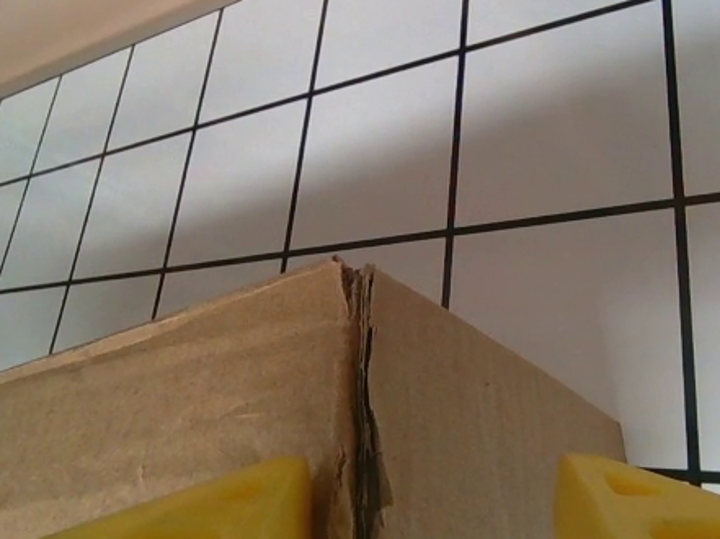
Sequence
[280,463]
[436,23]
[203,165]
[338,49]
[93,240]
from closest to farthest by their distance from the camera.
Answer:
[280,463]
[436,23]
[338,49]
[203,165]
[93,240]

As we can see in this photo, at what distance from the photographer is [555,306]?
0.253 meters

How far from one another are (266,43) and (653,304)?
0.989 feet

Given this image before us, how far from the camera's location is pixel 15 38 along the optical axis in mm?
605

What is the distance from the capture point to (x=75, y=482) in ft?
0.396

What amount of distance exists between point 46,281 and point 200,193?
156 millimetres

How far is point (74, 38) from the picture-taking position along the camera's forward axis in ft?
1.918

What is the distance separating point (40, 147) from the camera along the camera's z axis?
56.1 cm

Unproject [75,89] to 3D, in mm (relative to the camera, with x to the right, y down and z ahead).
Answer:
(-237, -152, 558)

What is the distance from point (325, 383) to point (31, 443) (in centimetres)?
7.0

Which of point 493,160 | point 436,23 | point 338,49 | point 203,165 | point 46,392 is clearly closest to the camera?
point 46,392

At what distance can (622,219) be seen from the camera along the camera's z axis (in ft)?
0.810

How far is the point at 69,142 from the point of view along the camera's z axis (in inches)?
21.03

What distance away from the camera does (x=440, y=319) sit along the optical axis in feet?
0.415

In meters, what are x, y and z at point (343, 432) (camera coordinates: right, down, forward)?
(-0.002, 0.024, 0.097)

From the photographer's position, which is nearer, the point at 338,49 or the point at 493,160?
the point at 493,160

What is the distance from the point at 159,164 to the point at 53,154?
0.147 meters

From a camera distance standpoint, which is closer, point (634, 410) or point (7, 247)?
point (634, 410)

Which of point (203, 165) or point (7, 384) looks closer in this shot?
point (7, 384)

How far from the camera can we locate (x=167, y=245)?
415 millimetres

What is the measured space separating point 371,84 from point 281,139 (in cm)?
6.5

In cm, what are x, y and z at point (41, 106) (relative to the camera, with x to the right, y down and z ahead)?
(-27.7, -14.2, 58.5)

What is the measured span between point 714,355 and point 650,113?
0.102 meters
